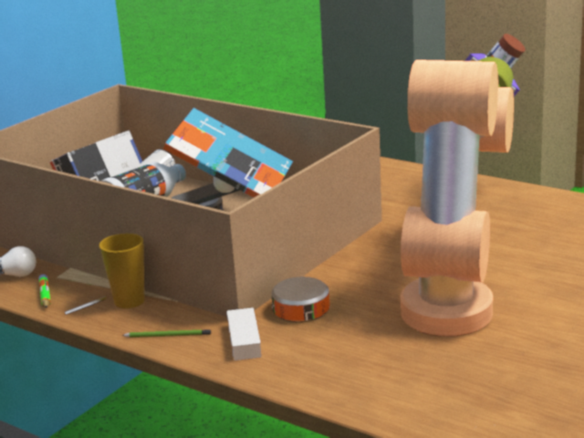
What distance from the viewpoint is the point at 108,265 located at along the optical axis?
5.296ft

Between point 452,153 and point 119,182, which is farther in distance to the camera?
point 119,182

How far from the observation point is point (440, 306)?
4.983 ft

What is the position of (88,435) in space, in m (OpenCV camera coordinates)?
(-0.474, 0.503, 2.524)

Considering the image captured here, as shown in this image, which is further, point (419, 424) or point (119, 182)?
point (119, 182)

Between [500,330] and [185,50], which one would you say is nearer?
[500,330]

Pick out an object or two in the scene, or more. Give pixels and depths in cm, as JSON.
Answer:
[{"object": "pen", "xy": [168, 333], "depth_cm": 155.5}, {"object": "cup", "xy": [124, 268], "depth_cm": 160.8}]

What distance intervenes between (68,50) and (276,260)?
0.95 metres

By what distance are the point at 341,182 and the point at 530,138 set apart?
5.795ft

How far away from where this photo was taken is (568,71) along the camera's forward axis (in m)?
3.43

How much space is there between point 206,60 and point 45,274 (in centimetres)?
375.9

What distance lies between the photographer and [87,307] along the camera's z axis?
1.66 meters

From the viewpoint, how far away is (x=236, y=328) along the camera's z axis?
4.982 feet

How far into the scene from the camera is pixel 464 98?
4.732 ft

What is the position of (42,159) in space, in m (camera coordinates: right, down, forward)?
(-0.461, -0.110, 2.009)

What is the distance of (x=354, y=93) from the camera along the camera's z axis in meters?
2.95

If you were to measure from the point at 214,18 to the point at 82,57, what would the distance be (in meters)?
3.92

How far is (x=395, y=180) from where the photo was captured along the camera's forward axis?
2.04 metres
